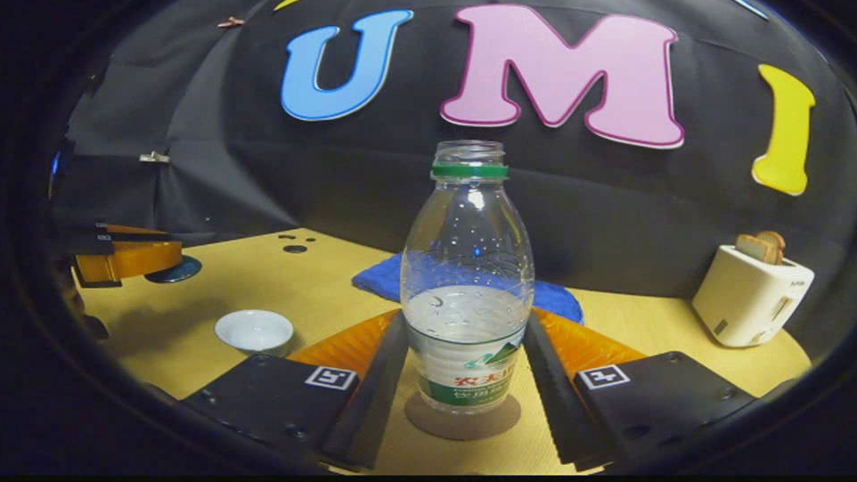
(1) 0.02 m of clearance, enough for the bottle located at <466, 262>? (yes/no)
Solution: no
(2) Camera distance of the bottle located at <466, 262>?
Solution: 11.4 cm
